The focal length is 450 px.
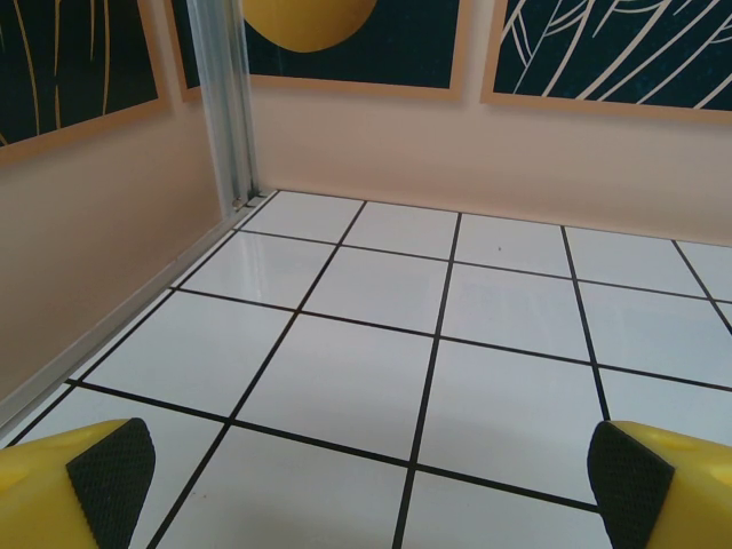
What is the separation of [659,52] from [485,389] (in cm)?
33.4

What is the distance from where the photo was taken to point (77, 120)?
327 millimetres

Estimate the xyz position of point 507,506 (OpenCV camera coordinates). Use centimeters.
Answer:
(6.6, 10.5, 20.5)

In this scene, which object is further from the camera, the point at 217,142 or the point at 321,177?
the point at 321,177

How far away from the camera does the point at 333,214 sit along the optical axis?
457 mm

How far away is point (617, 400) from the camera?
0.258 metres

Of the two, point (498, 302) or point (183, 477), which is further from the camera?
point (498, 302)

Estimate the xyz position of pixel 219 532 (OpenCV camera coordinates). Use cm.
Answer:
(-6.2, 11.0, 19.3)

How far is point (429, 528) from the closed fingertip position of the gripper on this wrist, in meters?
0.130

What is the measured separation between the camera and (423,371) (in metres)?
0.276

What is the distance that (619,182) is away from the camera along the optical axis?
438 mm

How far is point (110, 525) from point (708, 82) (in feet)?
1.642

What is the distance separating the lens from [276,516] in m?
0.199

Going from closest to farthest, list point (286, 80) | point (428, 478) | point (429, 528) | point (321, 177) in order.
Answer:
1. point (429, 528)
2. point (428, 478)
3. point (286, 80)
4. point (321, 177)

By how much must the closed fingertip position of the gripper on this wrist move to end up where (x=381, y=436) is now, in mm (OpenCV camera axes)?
(8, 49, 142)

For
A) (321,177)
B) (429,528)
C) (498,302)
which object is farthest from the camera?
(321,177)

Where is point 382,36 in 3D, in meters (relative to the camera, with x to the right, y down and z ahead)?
(0.018, -0.232, 0.432)

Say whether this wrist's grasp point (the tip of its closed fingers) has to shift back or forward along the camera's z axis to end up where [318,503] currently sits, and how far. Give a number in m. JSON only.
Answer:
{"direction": "forward", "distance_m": 0.111}

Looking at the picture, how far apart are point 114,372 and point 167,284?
5.00 inches

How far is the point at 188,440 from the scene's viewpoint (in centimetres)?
23.1

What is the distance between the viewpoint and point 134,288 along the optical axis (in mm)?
400

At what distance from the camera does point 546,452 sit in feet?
0.753

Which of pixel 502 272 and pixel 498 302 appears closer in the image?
pixel 498 302

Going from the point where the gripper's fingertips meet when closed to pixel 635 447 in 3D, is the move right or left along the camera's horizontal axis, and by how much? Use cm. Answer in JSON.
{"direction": "right", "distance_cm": 4.6}

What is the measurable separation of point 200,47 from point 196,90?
0.040 meters

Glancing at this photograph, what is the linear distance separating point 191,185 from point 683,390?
0.445 m

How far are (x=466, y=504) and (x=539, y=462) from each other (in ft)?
0.152
